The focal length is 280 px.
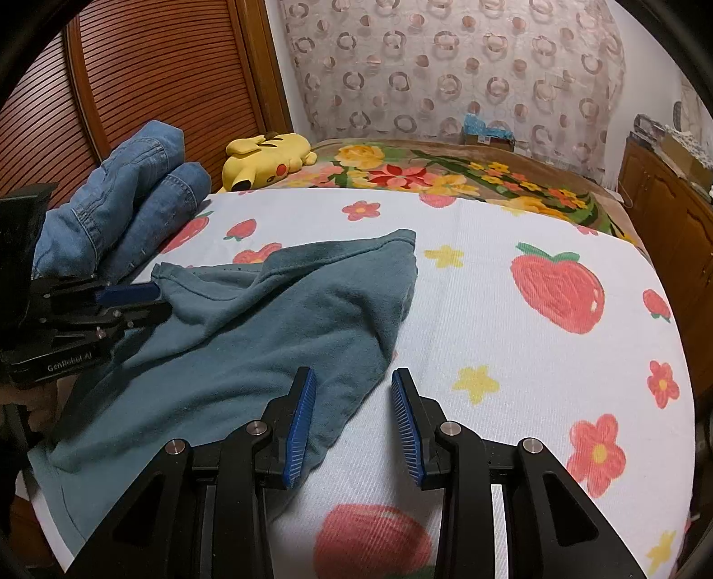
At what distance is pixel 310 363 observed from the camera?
13.7 cm

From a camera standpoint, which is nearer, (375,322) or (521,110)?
(375,322)

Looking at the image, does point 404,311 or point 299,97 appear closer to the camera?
point 404,311

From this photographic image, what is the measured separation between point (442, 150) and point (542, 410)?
1.26 meters

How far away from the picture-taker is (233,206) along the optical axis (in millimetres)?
303

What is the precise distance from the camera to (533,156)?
1.50m

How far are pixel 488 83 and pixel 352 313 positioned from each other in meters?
1.96

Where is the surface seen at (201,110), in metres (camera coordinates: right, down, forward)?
(-0.551, -0.663, 0.803)

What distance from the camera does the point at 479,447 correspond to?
68mm

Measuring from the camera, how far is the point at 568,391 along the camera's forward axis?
0.11 m

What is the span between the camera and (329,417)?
0.392 ft

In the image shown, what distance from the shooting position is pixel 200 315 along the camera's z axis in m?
0.17

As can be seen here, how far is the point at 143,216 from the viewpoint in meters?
0.26

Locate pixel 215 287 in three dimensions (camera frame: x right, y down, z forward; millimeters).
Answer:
(-102, -2, 195)

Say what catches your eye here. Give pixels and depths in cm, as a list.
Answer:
- yellow plush toy (265,156): 94.4 cm
- floral blanket (446,174): 96.8 cm
- strawberry-print sheet (514,359): 12.9 cm

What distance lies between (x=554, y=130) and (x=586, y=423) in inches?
78.30

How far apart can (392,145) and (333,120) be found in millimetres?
1066

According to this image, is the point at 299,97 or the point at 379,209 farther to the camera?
the point at 299,97
